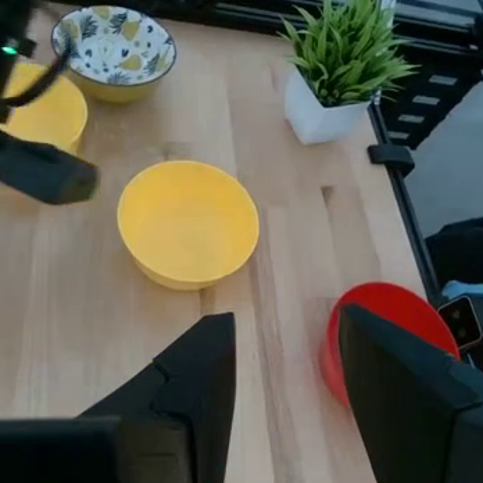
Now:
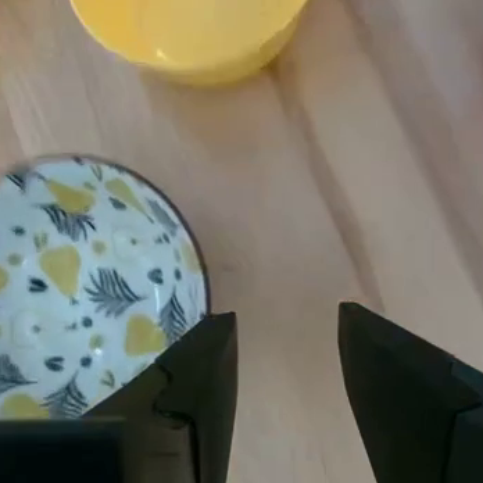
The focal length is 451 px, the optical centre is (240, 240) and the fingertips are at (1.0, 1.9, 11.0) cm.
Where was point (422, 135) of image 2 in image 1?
[268, 360]
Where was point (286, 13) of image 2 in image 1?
[222, 271]
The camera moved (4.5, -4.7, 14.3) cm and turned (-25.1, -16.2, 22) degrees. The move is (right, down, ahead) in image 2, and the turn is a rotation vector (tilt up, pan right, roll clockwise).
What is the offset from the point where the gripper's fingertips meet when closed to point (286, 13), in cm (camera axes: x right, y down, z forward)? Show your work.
In image 1: (222, 271)
Lens distortion: small
With the camera's turn undone = (222, 271) rotated by (25.1, 16.2, -22) degrees = (327, 45)
Shift in x = 327 - 286 = 41 px
Pixels from centre = 327 - 240 = 87 px
Depth = (focal length × move right - pixels from centre × move ahead) / shift = (451 × 4.5 - 87 × 14.3) / 41 = (2029.5 - 1244.1) / 41 = 785.4 / 41 = 19.2 cm
Right of the camera = (x - centre x) × depth / focal length = (286 - 240) × 19.2 / 451 = 2.0 cm
Down from the camera = (y - centre y) × depth / focal length = (13 - 240) × 19.2 / 451 = -9.7 cm
From the fingertips = (right, down, depth) - fingertips = (2.0, -9.7, 19.2) - (1.0, 1.9, 11.0) = (1.0, -11.6, 8.2) cm
Between the fingers? no
